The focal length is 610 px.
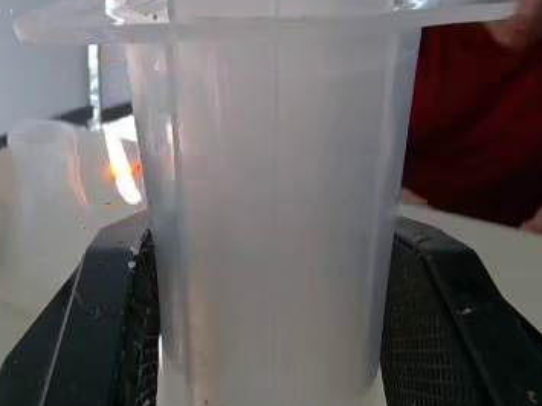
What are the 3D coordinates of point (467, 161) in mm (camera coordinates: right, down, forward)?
(306, -67, 977)

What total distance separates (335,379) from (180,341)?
0.02m

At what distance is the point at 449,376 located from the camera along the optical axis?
0.224 ft

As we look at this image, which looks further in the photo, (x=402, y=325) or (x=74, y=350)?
(x=402, y=325)

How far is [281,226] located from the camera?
0.08 meters

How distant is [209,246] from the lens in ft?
0.26

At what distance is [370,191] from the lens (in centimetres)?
8.0

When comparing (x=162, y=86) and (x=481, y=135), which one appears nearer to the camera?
(x=162, y=86)

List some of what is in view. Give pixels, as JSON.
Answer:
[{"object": "clear barrel", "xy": [277, 273]}]

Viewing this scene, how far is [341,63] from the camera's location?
0.07 meters

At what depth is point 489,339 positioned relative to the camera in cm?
6.7

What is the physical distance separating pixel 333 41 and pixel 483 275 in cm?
3.3

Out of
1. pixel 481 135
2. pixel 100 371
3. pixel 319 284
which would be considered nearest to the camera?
pixel 100 371

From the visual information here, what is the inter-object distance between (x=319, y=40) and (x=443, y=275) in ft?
0.10

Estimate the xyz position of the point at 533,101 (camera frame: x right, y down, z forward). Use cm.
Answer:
(38.2, -15.0, 91.8)

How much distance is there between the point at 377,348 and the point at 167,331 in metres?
0.03

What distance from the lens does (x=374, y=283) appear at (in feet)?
0.29

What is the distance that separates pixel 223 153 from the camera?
75mm
